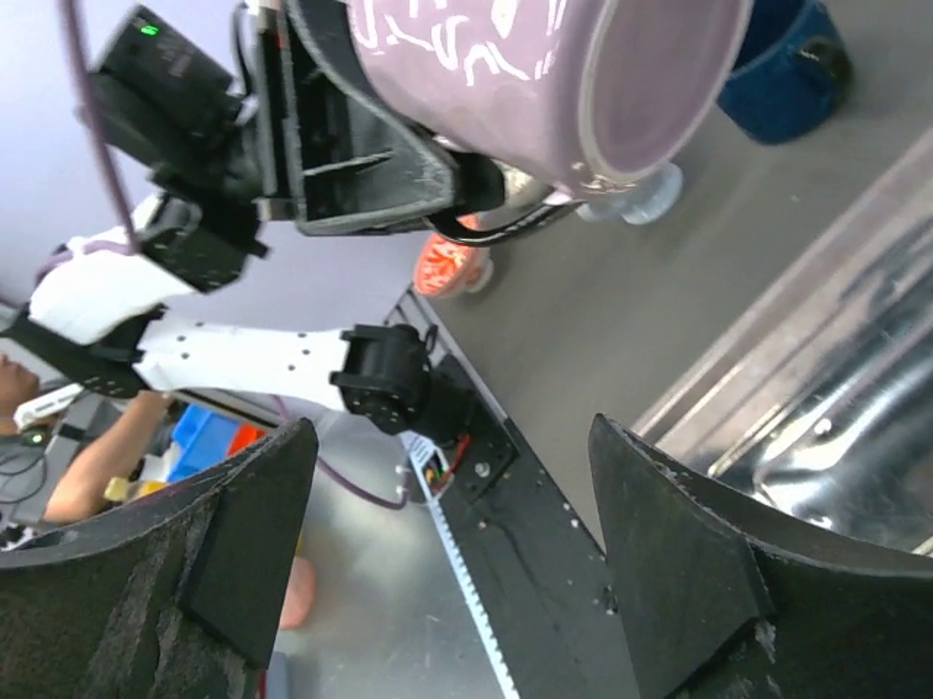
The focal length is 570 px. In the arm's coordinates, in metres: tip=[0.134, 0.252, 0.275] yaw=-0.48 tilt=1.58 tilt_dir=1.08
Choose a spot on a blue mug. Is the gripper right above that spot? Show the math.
Blue mug: pixel (789, 80)
Where the gripper would land: (842, 626)
Offset right in the picture: about 0.121 m (measured in the arm's xy plane; from this camera angle, the point appears left of the landing spot)
Offset up in the picture: about 0.317 m
Picture right, in the arm's axes = (cos(yaw), sin(yaw)) = (cos(-0.48), sin(-0.48)) = (0.887, -0.462)
Picture up, in the arm's axes = (-sin(yaw), cos(yaw)) = (0.462, 0.887)
Move = offset right * picture right + offset up * picture up = 0.121 * (0.887, -0.462) + 0.317 * (0.462, 0.887) = (0.254, 0.225) m
New position = tip + move = (0.134, 0.252) + (0.254, 0.225) = (0.388, 0.477) m
Distance to move = sqrt(0.254^2 + 0.225^2) = 0.339 m
Lined up (within 0.02 m)? 0.339 >= 0.02, so no
